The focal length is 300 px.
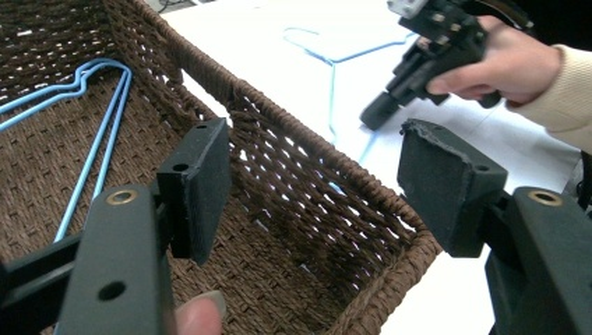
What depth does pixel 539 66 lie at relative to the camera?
273 millimetres

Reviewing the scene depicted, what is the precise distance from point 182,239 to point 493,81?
0.313 m

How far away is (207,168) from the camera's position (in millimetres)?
88

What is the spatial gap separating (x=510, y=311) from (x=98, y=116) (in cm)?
35.7

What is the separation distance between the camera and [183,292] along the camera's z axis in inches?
8.32

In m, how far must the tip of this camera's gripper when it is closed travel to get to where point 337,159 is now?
0.052

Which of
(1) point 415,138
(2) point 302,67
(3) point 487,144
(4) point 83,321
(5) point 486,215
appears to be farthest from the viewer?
(2) point 302,67

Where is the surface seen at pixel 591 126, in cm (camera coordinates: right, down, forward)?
(29.1, -4.1, 29.7)

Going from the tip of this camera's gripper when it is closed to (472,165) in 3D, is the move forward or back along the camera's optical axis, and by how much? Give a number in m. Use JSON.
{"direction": "back", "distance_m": 0.029}

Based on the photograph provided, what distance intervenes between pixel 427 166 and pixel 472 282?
0.671 ft

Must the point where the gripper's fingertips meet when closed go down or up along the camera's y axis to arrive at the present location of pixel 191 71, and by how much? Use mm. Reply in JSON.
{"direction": "up", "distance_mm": 68}

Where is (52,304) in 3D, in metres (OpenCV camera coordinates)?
(-0.053, 0.030, 0.065)

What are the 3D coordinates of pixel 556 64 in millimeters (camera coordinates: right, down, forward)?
(237, -94, 273)

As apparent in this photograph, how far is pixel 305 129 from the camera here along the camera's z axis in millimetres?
170

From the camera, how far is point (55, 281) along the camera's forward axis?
0.065 metres

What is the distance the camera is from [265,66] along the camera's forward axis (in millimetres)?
408

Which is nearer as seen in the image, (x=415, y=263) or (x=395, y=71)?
(x=415, y=263)

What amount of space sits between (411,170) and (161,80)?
25.1 cm

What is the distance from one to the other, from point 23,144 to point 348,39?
431 millimetres

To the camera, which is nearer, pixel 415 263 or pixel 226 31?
pixel 415 263

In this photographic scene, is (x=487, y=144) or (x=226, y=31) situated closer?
(x=487, y=144)

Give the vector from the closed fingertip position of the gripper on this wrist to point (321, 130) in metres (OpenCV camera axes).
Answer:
(0.024, -0.037, 0.234)

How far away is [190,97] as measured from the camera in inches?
10.23

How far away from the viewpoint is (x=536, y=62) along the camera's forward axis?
0.273 m

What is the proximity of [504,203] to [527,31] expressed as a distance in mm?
298

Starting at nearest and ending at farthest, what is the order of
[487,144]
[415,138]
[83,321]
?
[83,321]
[415,138]
[487,144]

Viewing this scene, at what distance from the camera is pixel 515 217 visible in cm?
6.9
